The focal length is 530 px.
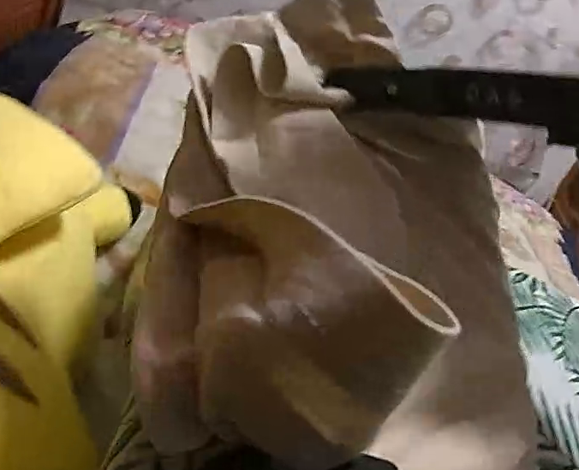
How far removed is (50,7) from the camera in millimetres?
936

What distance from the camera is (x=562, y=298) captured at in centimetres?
36.1

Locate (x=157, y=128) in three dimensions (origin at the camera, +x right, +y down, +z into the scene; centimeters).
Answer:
(-20.3, -16.6, 79.2)

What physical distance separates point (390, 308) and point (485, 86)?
0.105m

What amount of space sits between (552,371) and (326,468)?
0.234 m

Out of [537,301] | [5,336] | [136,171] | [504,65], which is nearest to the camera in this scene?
[5,336]

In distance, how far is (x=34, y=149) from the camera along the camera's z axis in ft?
0.995

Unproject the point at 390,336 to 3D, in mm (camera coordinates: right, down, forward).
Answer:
(18, 18, 92)

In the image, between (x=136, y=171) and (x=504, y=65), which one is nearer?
(x=136, y=171)

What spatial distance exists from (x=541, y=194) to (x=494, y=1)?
3.010 ft

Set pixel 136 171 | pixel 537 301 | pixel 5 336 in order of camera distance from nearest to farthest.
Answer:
pixel 5 336
pixel 537 301
pixel 136 171

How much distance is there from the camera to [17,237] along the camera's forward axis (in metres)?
0.311

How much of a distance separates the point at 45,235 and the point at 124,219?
0.198 metres

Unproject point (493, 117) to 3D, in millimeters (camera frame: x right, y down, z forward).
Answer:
(67, -40, 163)

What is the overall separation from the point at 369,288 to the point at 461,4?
2061mm

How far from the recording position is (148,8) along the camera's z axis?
5.996ft

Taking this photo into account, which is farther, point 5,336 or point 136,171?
point 136,171

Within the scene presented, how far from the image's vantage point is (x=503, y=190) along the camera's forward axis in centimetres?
146.1

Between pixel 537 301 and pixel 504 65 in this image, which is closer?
pixel 537 301

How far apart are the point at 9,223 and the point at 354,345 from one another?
0.249 metres

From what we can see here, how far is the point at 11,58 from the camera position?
0.716 metres

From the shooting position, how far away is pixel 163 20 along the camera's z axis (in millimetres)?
1184

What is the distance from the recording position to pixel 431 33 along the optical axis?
1.905 m
